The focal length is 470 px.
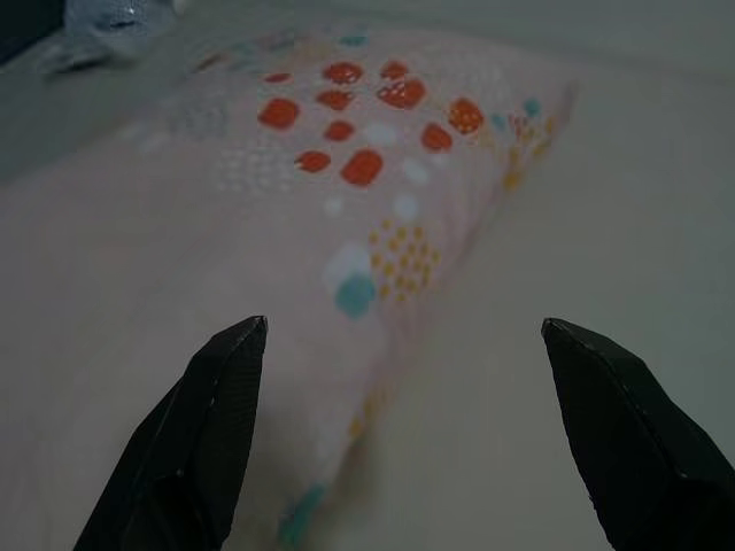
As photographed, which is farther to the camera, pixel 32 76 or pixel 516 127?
pixel 32 76

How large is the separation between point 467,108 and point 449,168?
74mm

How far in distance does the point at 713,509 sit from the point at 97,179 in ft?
1.119

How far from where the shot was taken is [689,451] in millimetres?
68

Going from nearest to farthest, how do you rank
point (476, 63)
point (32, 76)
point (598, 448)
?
point (598, 448)
point (476, 63)
point (32, 76)

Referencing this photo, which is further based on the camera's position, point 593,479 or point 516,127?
point 516,127

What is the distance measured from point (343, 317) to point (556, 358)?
5.96 inches

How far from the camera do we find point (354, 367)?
0.787 ft

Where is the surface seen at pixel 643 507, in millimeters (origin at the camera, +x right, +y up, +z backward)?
(43, -37, -72)

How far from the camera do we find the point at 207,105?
1.198 ft

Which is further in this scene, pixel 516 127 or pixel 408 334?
pixel 516 127

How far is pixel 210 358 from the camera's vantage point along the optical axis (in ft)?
0.283

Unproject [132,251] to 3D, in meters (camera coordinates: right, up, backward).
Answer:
(-0.129, 0.011, -0.258)

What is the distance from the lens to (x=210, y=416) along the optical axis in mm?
76

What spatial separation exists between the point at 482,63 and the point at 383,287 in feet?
0.884

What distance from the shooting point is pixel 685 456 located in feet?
0.222

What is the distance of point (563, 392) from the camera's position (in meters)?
0.103

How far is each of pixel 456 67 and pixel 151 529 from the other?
416 mm

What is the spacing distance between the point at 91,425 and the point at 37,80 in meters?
0.797

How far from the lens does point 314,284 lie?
0.830 feet

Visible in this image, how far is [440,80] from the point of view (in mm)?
382

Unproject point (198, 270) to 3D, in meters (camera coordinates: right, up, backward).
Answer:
(-0.090, 0.001, -0.249)

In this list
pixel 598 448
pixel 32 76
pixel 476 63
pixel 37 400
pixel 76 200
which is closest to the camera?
pixel 598 448
